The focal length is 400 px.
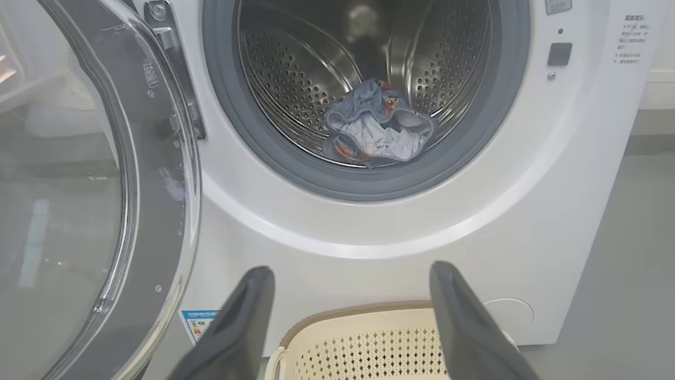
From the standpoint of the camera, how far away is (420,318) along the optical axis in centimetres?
54.3

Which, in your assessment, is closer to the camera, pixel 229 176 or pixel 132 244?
pixel 132 244

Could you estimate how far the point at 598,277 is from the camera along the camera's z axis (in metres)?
0.736

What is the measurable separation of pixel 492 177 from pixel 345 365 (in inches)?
13.49

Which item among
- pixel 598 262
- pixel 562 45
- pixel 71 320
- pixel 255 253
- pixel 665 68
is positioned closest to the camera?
pixel 71 320

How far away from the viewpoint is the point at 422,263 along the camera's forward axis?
508 millimetres

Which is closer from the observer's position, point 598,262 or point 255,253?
point 255,253

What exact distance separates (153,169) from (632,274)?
857mm

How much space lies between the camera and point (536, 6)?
36.3 cm

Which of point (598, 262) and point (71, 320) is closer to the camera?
point (71, 320)

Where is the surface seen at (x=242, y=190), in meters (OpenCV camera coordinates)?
(-0.113, 0.002, 0.479)

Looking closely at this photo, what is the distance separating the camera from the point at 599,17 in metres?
0.356

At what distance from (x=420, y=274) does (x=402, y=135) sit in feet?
0.622

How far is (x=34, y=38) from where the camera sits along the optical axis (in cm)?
24.7

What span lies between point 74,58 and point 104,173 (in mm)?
87

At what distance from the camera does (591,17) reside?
36.1cm

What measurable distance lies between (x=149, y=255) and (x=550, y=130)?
1.365 ft

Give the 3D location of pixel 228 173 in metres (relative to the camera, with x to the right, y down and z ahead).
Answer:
(-0.126, -0.019, 0.468)

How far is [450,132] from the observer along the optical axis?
462mm

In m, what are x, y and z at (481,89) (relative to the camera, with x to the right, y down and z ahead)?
(0.157, -0.109, 0.423)

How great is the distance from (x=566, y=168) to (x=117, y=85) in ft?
1.446

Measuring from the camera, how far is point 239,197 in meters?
0.483

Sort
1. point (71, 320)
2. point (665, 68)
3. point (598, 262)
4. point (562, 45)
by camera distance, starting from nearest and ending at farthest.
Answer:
point (71, 320) < point (562, 45) < point (598, 262) < point (665, 68)
